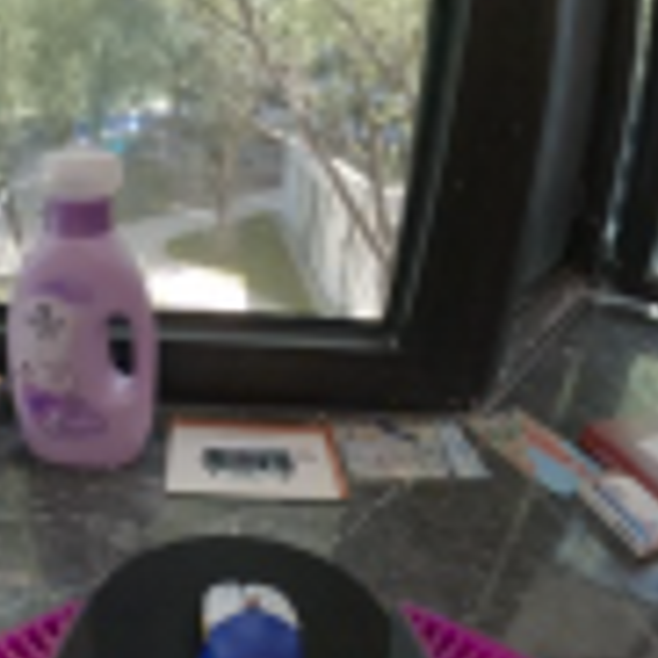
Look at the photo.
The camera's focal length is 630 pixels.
Please report the distance between the lens and pixel x=574, y=133. A rough figure will do.
Answer: 107 centimetres
Guess how far pixel x=112, y=459 is from the lens. A rough figure will do.
Answer: 52 centimetres
Need to know the nearer one: pixel x=365, y=249 or pixel x=625, y=394.
Answer: pixel x=365, y=249
Which object, pixel x=235, y=97 or pixel x=466, y=437, has more distance to the camera?
Answer: pixel x=466, y=437
What's the distance to pixel x=386, y=220 from the camera position? A rough figure will do.
Answer: 67 centimetres
Please determine how far apart pixel x=574, y=133 and pixel x=386, y=220 are. A rough figure will do.
Answer: 61 centimetres
Using depth, how far is pixel x=112, y=459 from pixel x=365, y=249? A rough figure will do.
Answer: 34 centimetres
